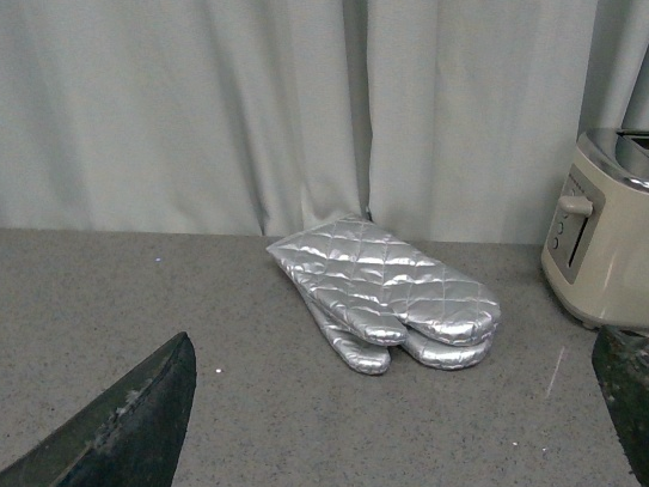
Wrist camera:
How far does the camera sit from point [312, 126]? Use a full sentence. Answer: In this image, the depth of point [312, 126] is roughly 59.6 cm.
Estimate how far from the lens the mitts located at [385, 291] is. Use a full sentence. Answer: The estimated depth of the mitts located at [385, 291] from the camera is 53.6 cm.
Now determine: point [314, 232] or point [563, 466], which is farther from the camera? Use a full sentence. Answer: Of the two, point [314, 232] and point [563, 466], the farther is point [314, 232].
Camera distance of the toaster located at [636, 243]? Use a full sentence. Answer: The picture puts the toaster located at [636, 243] at a depth of 44.5 cm.
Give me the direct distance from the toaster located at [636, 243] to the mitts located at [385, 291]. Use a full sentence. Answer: A string stretched from the toaster located at [636, 243] to the mitts located at [385, 291] would measure 25.5 cm.
